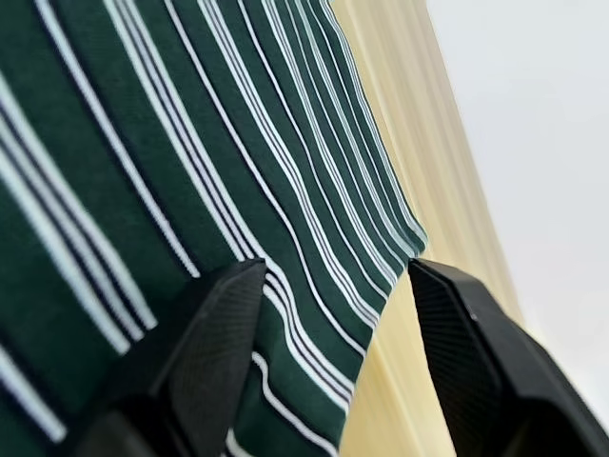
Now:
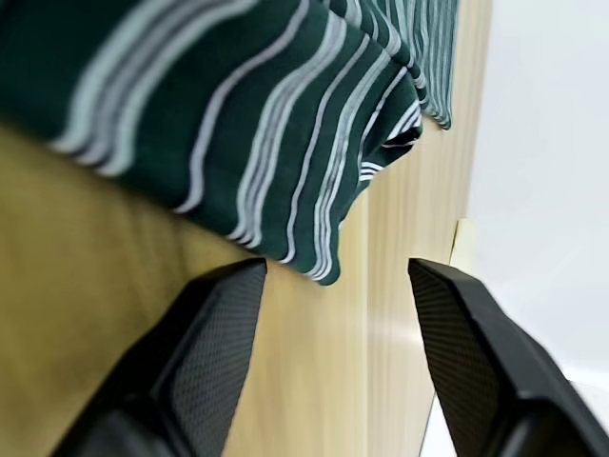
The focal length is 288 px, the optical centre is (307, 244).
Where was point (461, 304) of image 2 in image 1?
on the gripper
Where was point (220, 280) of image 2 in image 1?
on the gripper
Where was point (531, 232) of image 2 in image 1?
out of view
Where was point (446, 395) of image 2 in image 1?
on the gripper
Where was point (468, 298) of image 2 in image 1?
on the gripper
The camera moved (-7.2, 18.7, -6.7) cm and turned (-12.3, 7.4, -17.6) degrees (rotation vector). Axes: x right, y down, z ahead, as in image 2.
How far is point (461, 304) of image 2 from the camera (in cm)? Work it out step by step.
In image 1: it moves with the camera, so can't triangulate
Depth ≈ 6.5 cm
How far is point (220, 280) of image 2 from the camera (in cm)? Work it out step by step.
In image 1: it moves with the camera, so can't triangulate
Depth ≈ 7.2 cm
